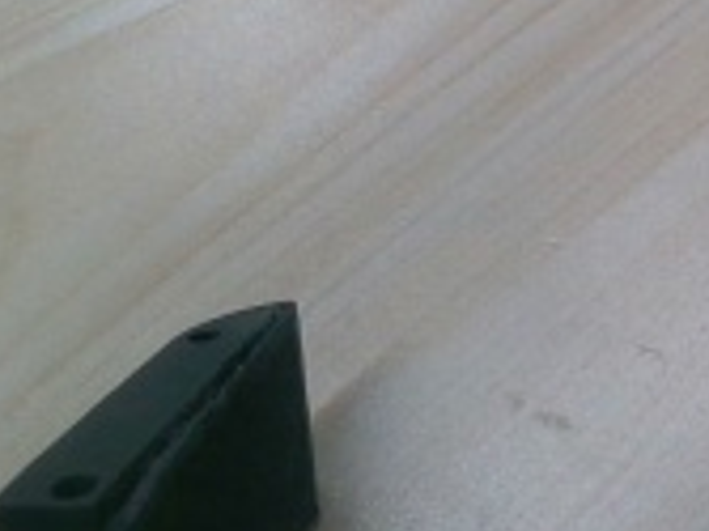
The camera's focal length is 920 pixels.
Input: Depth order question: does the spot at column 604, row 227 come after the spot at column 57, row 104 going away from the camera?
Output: No
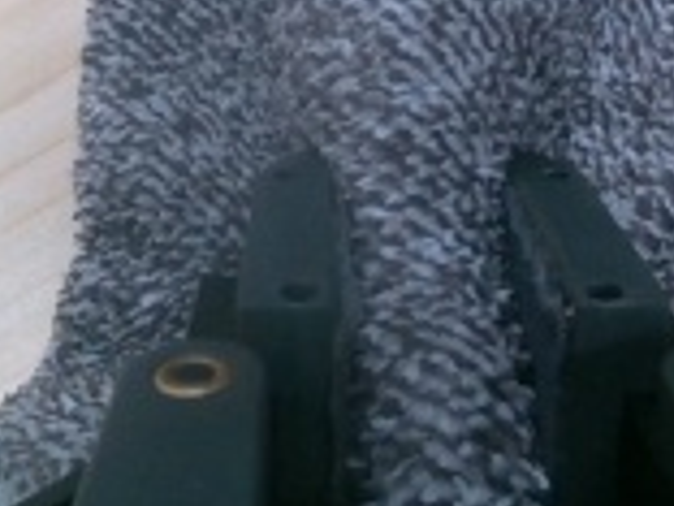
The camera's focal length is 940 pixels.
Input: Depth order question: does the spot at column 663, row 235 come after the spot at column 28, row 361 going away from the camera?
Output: No
